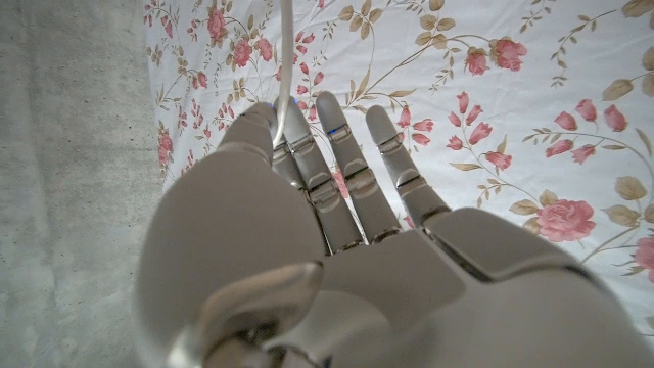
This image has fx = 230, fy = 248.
> Length of the straight line joining the point at [393, 91] and the point at [73, 193], in inches? Tell me briefly.
34.2 inches
> Length of the straight line joining the point at [352, 185] and the point at [529, 142], in inches? Tell me briefly.
11.0 inches
> Length of the straight line joining the point at [266, 55] and the point at [109, 144], in inches? Tell me briefly.
23.2 inches
> How much distance separates the camera from the point at [266, 55], in inches? Tell me briefly.
About 17.9 inches.
> Check whether the point at [393, 91] lies at a greater depth than the point at [352, 185].
Yes
> The point at [540, 13] closer than the point at [73, 193]?
Yes
> Which of these two is further from the camera: the point at [109, 144], the point at [529, 142]? Tell me briefly.
Looks like the point at [109, 144].
